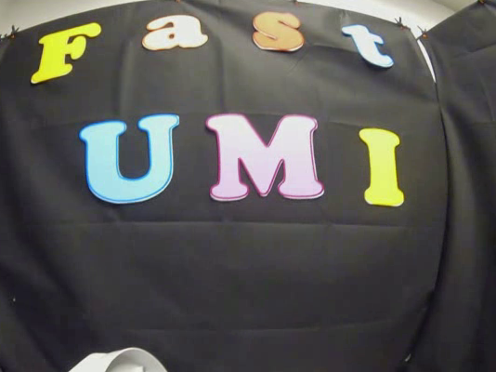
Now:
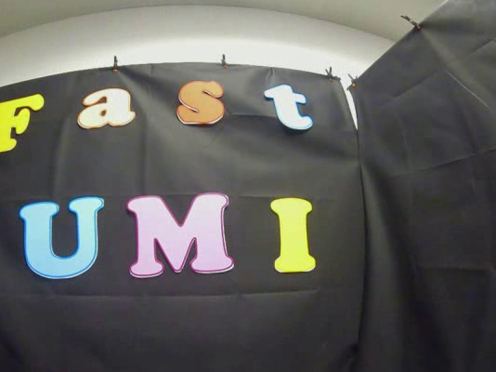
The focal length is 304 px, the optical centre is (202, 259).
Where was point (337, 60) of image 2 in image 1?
[404, 14]
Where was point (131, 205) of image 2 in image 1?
[211, 122]
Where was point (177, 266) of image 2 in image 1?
[264, 189]
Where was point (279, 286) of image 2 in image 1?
[368, 220]
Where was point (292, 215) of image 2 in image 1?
[380, 146]
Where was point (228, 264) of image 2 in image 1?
[317, 190]
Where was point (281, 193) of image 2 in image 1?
[369, 124]
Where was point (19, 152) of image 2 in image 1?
[77, 76]
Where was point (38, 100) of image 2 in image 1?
[94, 28]
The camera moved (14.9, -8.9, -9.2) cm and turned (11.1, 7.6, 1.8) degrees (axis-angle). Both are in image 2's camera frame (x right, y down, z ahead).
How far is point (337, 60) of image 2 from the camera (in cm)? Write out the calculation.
Match in image 1: (404, 14)
Lens distortion: too large to triangulate
Depth by eye ≈ 125.3 cm
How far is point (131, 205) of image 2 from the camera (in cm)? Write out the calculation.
Match in image 1: (211, 122)
Lens distortion: too large to triangulate
Depth by eye ≈ 107.0 cm
